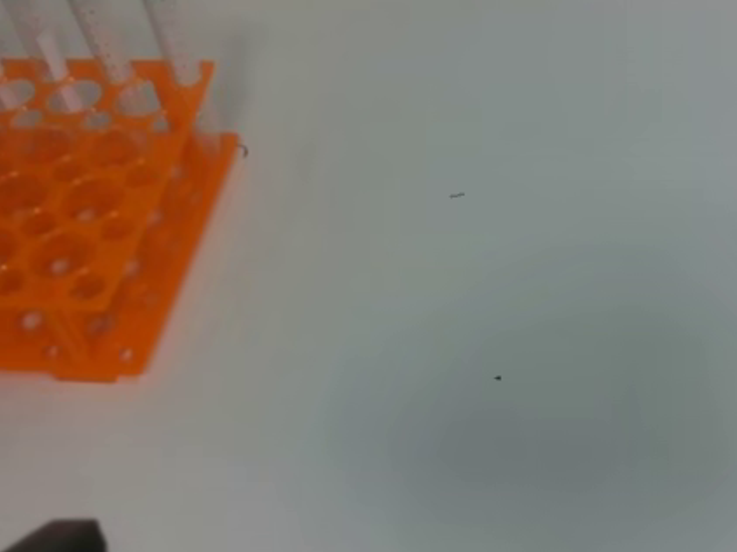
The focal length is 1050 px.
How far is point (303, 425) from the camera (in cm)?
46.5
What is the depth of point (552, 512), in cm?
42.8
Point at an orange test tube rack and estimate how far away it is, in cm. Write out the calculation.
Position in the image: (65, 220)
Opposite edges: (81, 60), (81, 379)
Size in pixels = 379 - 60 = 319 px
True size ≈ 15.2 cm
Distance from the camera = focal length × true size / size in pixels = 1050 × 15.2 / 319 = 50.0 cm
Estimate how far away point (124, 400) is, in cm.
48.1
